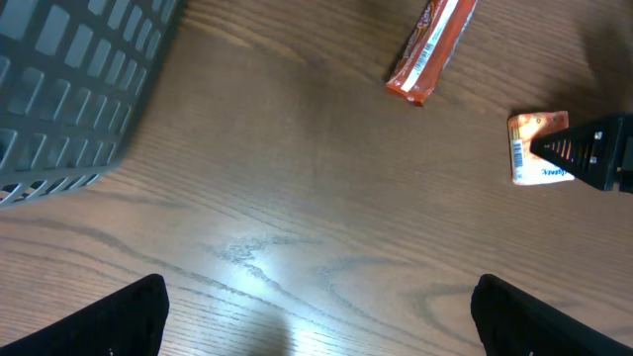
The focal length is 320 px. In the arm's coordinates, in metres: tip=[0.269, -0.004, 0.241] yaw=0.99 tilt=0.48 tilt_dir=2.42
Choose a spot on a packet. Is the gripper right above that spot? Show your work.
Packet: pixel (534, 163)
Spot straight below the gripper: (299, 213)
Error right in the picture: about 0.249 m
Error up in the picture: about 0.057 m
Picture right, in the arm's axes = (cos(yaw), sin(yaw)) = (cos(0.99), sin(0.99)) = (0.549, 0.836)
Picture up, in the arm's axes = (-sin(yaw), cos(yaw)) = (-0.836, 0.549)
Move = error right * picture right + error up * picture up = 0.249 * (0.549, 0.836) + 0.057 * (-0.836, 0.549) = (0.089, 0.239) m
Target = tip + move = (0.269, -0.004) + (0.089, 0.239) = (0.358, 0.235) m
Distance to move = sqrt(0.089^2 + 0.239^2) = 0.255 m
Lined up (within 0.02 m)? 0.255 >= 0.02, so no
